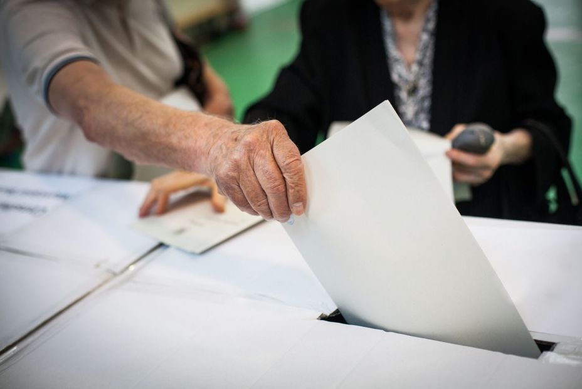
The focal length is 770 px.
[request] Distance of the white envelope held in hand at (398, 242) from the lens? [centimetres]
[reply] about 78 centimeters
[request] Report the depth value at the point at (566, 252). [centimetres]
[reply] about 91 centimeters
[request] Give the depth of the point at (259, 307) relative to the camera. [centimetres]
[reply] about 90 centimeters
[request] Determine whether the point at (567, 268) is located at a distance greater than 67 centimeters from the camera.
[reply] yep
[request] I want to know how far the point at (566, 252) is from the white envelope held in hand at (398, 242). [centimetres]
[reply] about 25 centimeters
